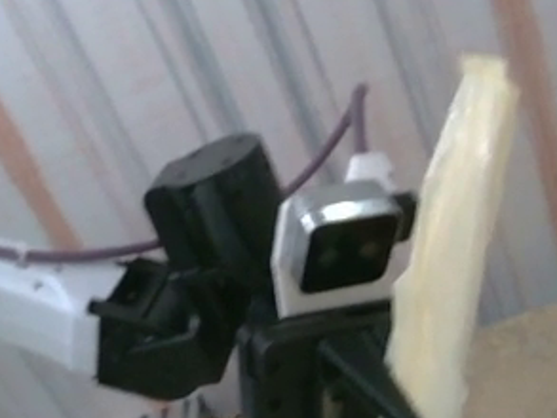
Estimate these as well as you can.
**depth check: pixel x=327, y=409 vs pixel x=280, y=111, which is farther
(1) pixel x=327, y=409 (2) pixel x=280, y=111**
2

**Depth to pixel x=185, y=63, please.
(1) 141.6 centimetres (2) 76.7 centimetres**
2

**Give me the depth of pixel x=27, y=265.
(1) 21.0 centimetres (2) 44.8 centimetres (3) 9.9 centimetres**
2

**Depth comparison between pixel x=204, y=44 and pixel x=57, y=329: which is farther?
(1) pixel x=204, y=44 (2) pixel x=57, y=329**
1

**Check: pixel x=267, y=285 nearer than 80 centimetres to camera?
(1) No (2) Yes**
2

